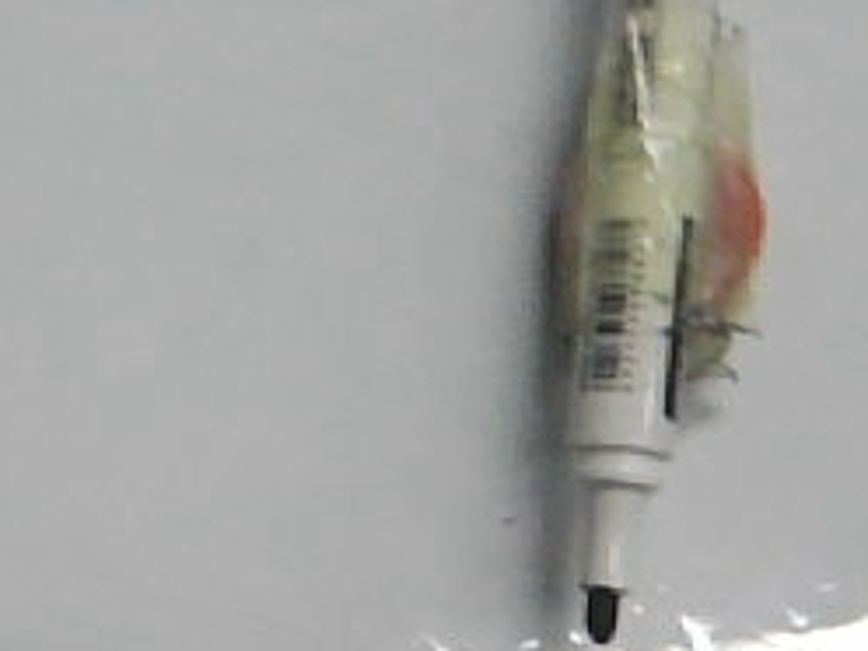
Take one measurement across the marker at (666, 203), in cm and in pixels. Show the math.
True span ≈ 2.9 cm
Endpoints: (565, 203), (757, 203)
Span in the image = 757 − 565 = 192 px
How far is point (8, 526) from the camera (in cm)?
25.6
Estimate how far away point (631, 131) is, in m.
0.24
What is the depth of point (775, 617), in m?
0.25
